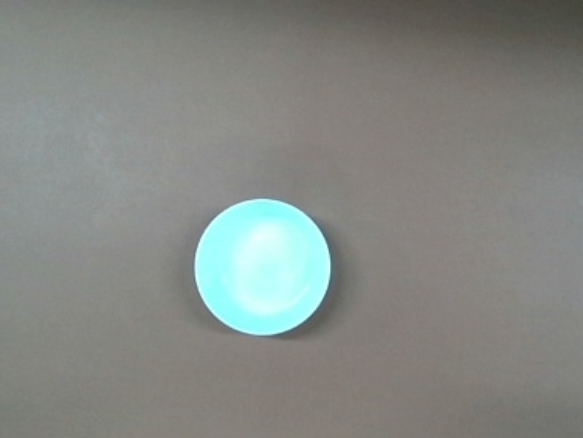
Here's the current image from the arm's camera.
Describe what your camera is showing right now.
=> A round, light turquoise dish or bowl with a bright, washed-out centre sits alone on a plain grey-brown surface.
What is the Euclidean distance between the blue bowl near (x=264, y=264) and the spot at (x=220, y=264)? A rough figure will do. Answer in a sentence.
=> I get 4 cm.
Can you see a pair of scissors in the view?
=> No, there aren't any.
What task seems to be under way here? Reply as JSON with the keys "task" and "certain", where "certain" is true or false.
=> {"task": "possibly approaching or picking up the round turquoise dish, though no action is visible", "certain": false}
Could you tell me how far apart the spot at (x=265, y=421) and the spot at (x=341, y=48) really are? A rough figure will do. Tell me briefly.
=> About 36 cm.
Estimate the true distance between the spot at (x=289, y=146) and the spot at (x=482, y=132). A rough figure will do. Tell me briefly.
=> About 19 cm.
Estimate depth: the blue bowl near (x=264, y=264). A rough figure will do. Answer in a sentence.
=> I'd estimate 57 cm.
